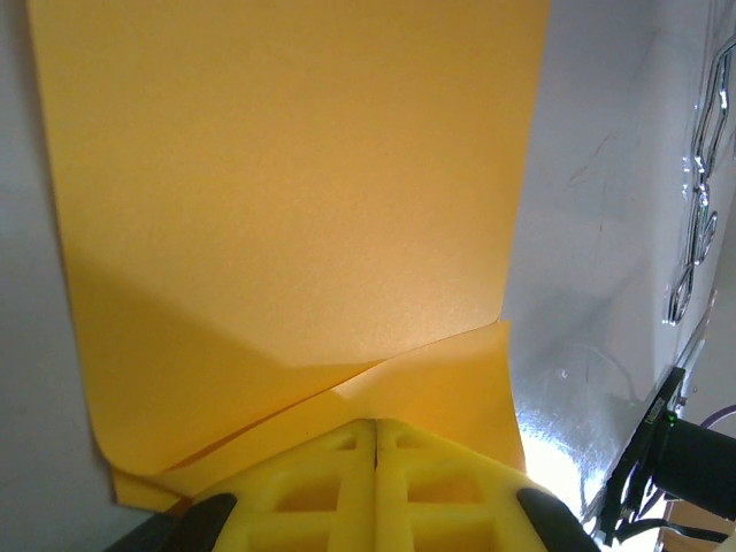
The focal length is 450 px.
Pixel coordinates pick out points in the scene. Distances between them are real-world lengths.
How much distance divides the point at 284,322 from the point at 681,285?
14.70 inches

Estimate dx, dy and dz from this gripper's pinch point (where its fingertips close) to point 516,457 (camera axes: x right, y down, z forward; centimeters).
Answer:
(4.7, 2.4, 5.3)

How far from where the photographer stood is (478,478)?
6.7cm

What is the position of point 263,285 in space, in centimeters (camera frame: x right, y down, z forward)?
(-1.6, 0.2, 6.8)

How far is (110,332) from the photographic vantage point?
5.4 centimetres

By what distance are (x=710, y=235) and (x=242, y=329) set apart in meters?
0.451

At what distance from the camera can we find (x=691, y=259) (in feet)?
1.164

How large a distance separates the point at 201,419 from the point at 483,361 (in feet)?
0.260

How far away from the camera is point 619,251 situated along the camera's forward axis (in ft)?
0.673

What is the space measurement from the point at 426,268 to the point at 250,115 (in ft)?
0.165

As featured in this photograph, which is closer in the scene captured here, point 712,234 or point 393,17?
point 393,17

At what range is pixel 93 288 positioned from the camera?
0.168 feet

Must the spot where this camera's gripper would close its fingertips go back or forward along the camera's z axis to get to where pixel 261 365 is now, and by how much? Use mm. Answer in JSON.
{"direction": "back", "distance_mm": 22}

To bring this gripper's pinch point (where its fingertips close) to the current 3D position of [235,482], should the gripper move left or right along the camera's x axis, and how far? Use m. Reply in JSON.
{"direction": "left", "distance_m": 0.021}

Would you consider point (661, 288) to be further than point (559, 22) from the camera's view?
Yes

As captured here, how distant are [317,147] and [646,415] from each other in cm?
40.8

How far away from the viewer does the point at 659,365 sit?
37.0 cm

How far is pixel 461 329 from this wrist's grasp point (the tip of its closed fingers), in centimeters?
3.6

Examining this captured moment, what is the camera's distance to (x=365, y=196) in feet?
0.261

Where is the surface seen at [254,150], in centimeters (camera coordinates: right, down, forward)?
(-1.6, -1.7, 6.2)

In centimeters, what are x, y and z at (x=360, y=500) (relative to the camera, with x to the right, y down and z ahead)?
(-0.1, 3.1, 6.2)

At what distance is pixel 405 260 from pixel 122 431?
0.057 metres

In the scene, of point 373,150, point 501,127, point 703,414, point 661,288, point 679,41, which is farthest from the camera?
point 703,414

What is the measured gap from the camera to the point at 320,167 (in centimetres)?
7.1

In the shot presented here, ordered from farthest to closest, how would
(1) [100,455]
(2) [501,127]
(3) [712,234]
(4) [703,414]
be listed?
(4) [703,414]
(3) [712,234]
(2) [501,127]
(1) [100,455]

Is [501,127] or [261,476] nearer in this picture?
[261,476]

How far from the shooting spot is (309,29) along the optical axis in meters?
0.064
